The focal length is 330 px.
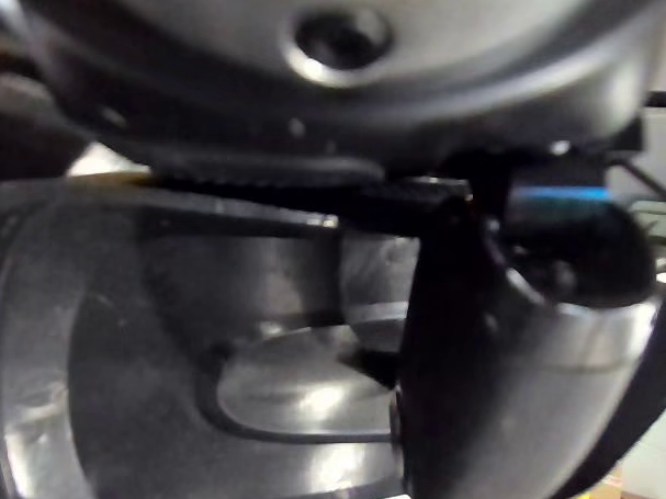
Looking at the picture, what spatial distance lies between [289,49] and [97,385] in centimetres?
11.4

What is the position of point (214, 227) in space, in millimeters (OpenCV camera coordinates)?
(-32, -6, 90)

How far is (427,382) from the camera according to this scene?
0.199 ft

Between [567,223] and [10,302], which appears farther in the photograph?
[10,302]

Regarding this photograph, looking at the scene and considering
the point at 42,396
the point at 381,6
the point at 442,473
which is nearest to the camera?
the point at 381,6

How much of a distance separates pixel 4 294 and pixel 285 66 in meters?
0.078

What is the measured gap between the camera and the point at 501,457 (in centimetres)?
5.0

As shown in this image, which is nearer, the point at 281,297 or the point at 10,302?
the point at 10,302

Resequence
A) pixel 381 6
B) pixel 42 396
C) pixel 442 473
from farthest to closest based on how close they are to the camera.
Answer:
pixel 42 396
pixel 442 473
pixel 381 6

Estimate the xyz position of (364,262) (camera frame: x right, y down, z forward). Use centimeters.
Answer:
(1.2, 0.5, 11.7)

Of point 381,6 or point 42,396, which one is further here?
point 42,396

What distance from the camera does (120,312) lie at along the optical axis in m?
0.102

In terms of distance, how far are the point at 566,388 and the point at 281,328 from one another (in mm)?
99

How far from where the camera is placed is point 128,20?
0.043 meters

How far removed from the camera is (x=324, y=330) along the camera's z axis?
0.431ft

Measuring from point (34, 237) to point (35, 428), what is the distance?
52mm

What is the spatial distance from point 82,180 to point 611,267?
9.2 centimetres

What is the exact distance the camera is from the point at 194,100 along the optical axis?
50 mm

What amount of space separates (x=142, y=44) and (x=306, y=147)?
0.025 metres

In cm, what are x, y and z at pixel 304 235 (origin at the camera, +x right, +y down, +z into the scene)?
(-0.8, -0.4, 9.6)

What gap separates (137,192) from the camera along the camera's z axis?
70 millimetres

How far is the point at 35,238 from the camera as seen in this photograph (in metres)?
0.074

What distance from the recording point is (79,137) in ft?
0.225
